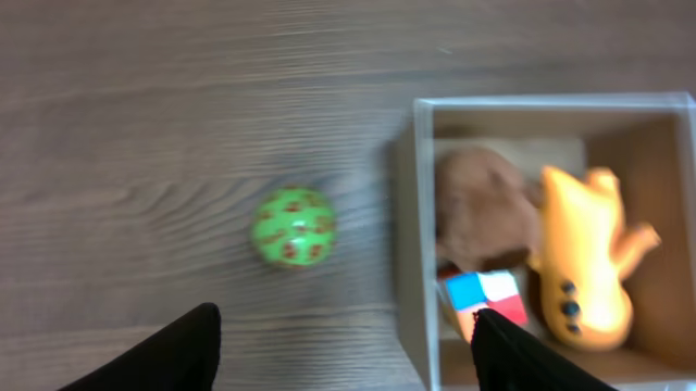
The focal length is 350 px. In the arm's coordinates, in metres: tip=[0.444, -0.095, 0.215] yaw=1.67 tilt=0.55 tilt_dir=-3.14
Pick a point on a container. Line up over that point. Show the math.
Container: at (624, 131)
Where the gripper would land: (333, 257)
Offset right in the picture ≈ 0.236 m
Offset up in the picture ≈ 0.106 m
Picture right, in the arm's axes = (cos(yaw), sin(yaw)) = (cos(1.67), sin(1.67)) = (-0.099, 0.995)
Picture up, in the arm's axes = (-sin(yaw), cos(yaw)) = (-0.995, -0.099)
Move = offset right × picture right + offset up × picture up = 0.236 × (-0.099, 0.995) + 0.106 × (-0.995, -0.099) = (-0.129, 0.224) m
Target = tip + move = (0.444, -0.095) + (-0.129, 0.224) = (0.315, 0.129) m
Length of the move = √((-0.129)² + 0.224²) = 0.258 m
Lined up before the move (within 0.02 m)? 0.258 ≥ 0.02, so no
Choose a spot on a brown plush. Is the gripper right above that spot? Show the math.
Brown plush: at (486, 216)
Where the gripper would land: (333, 257)
Offset right in the picture ≈ 0.092 m
Offset up in the picture ≈ 0.034 m
Picture right, in the arm's axes = (cos(yaw), sin(yaw)) = (cos(1.67), sin(1.67)) = (-0.099, 0.995)
Picture up, in the arm's axes = (-sin(yaw), cos(yaw)) = (-0.995, -0.099)
Move = offset right × picture right + offset up × picture up = 0.092 × (-0.099, 0.995) + 0.034 × (-0.995, -0.099) = (-0.043, 0.088) m
Target = tip + move = (0.444, -0.095) + (-0.043, 0.088) = (0.401, -0.007) m
Length of the move = √((-0.043)² + 0.088²) = 0.098 m
Lined up (within 0.02 m)? 0.098 ≥ 0.02, so no
